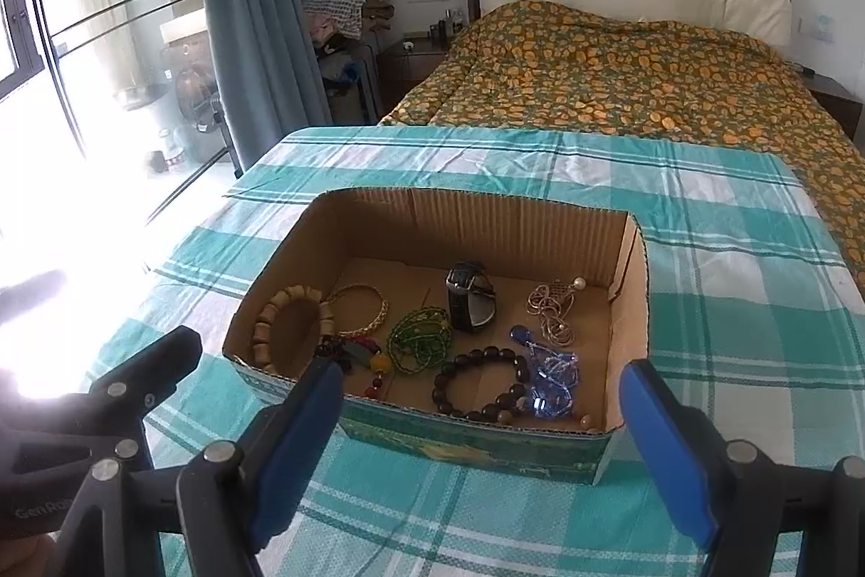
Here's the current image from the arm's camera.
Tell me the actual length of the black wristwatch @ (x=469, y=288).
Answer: 61 mm.
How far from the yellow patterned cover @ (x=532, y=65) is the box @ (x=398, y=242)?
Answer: 1559 mm.
